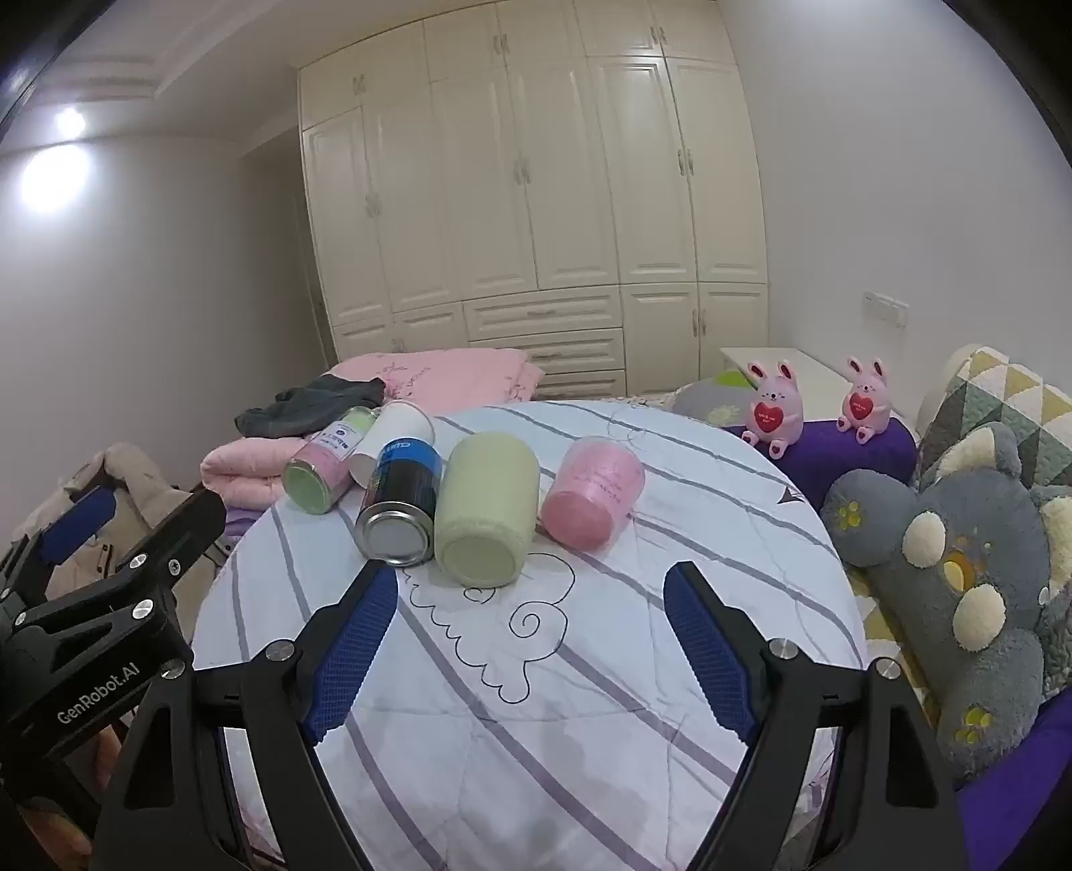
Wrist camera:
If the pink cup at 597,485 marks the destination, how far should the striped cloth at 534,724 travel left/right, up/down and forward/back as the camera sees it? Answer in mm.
Right: 44 mm, up: 117 mm and forward: 103 mm.
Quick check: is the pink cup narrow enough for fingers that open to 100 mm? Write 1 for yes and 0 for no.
1
